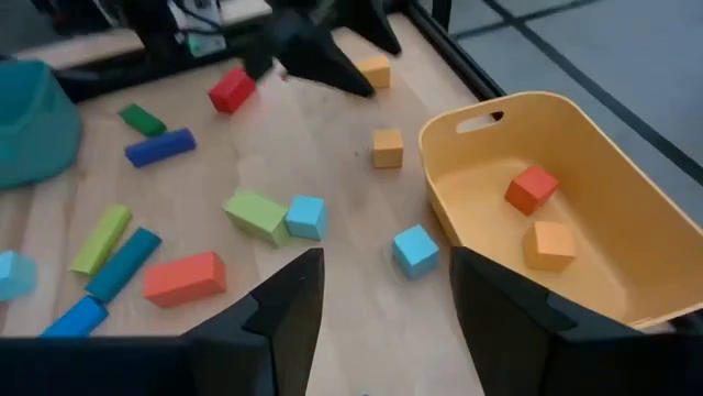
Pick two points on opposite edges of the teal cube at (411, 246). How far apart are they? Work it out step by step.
Real span ≈ 4.4 cm
Edge pixels: (402, 231), (428, 273)
Span in pixels = √((428 − 402)² + (273 − 231)²) = 49 px
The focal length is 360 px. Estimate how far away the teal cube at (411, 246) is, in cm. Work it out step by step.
Depth = focal length × real span ÷ span in pixels = 360 × 4.4 ÷ 49 = 32.3 cm
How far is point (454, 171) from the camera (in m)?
0.363
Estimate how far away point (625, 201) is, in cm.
27.7
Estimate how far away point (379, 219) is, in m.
0.354
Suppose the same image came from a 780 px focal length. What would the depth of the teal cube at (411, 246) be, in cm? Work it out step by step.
Depth = focal length × real span ÷ span in pixels = 780 × 4.4 ÷ 49 = 70.0 cm
